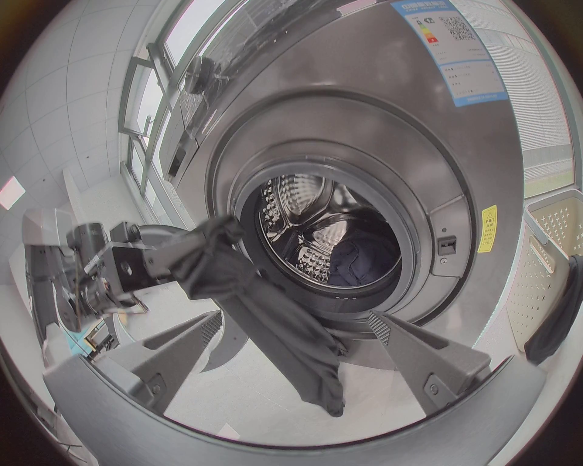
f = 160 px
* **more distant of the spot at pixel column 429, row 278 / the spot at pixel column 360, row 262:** the spot at pixel column 360, row 262
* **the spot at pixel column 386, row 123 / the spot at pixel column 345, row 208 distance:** 38.0 cm
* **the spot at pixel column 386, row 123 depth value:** 10.8 cm
